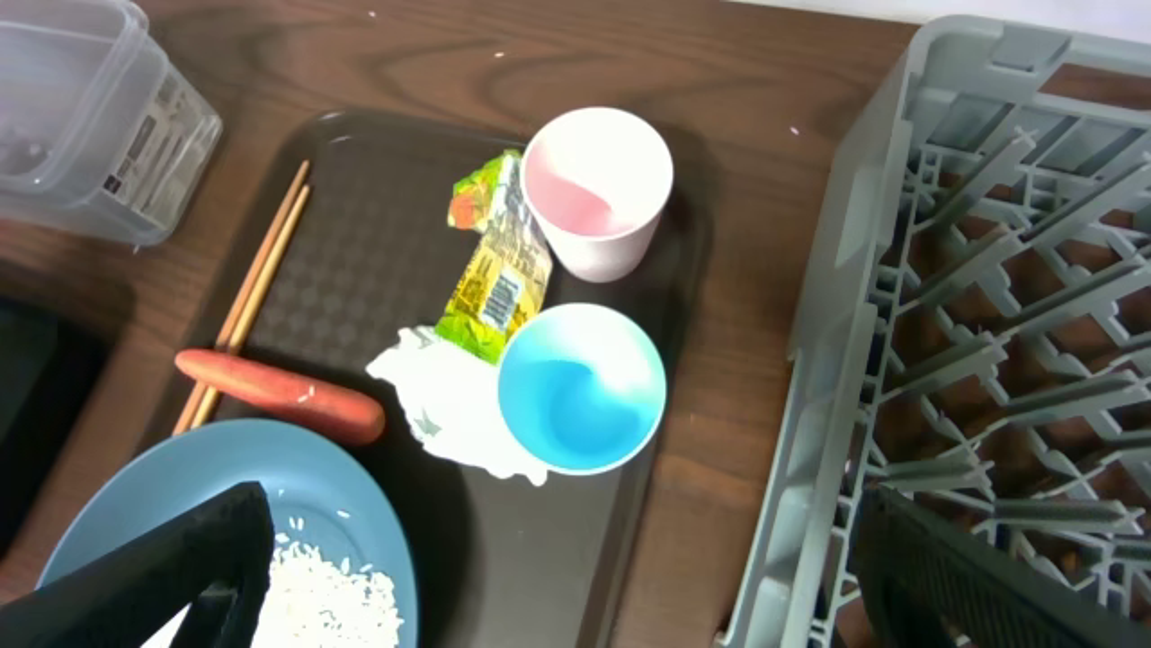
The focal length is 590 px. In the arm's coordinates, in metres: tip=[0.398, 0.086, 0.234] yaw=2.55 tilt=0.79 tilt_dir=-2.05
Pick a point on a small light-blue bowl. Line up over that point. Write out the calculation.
Small light-blue bowl: at (581, 366)
Going straight down, the gripper lands at: (617, 536)
Gap right in the picture ≈ -0.018 m
Gap up in the picture ≈ 0.087 m
Picture right, in the arm's axes = (cos(yaw), sin(yaw)) = (cos(2.55), sin(2.55)) = (-0.830, 0.558)
Picture up, in the arm's axes = (-sin(yaw), cos(yaw)) = (-0.558, -0.830)
Move = gap right * picture right + gap up * picture up = -0.018 * (-0.830, 0.558) + 0.087 * (-0.558, -0.830) = (-0.034, -0.082) m
Target = tip + move = (0.398, 0.086) + (-0.034, -0.082) = (0.364, 0.004) m
Length of the move = sqrt((-0.034)^2 + (-0.082)^2) = 0.089 m
Already lined up (within 0.02 m)? 0.089 >= 0.02, so no
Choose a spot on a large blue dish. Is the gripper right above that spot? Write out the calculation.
Large blue dish: at (270, 452)
Going straight down, the gripper lands at: (617, 536)
Gap right in the picture ≈ -0.187 m
Gap up in the picture ≈ 0.040 m
Picture right, in the arm's axes = (cos(yaw), sin(yaw)) = (cos(2.55), sin(2.55)) = (-0.830, 0.558)
Picture up, in the arm's axes = (-sin(yaw), cos(yaw)) = (-0.558, -0.830)
Move = gap right * picture right + gap up * picture up = -0.187 * (-0.830, 0.558) + 0.040 * (-0.558, -0.830) = (0.133, -0.138) m
Target = tip + move = (0.398, 0.086) + (0.133, -0.138) = (0.531, -0.052) m
Length of the move = sqrt(0.133^2 + (-0.138)^2) = 0.192 m
Lined up (within 0.02 m)? 0.192 >= 0.02, so no
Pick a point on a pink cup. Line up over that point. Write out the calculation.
Pink cup: at (597, 173)
Going straight down, the gripper lands at: (617, 536)
Gap right in the picture ≈ -0.005 m
Gap up in the picture ≈ 0.191 m
Picture right, in the arm's axes = (cos(yaw), sin(yaw)) = (cos(2.55), sin(2.55)) = (-0.830, 0.558)
Picture up, in the arm's axes = (-sin(yaw), cos(yaw)) = (-0.558, -0.830)
Move = gap right * picture right + gap up * picture up = -0.005 * (-0.830, 0.558) + 0.191 * (-0.558, -0.830) = (-0.102, -0.161) m
Target = tip + move = (0.398, 0.086) + (-0.102, -0.161) = (0.296, -0.075) m
Length of the move = sqrt((-0.102)^2 + (-0.161)^2) = 0.191 m
Already lined up (within 0.02 m)? 0.191 >= 0.02, so no
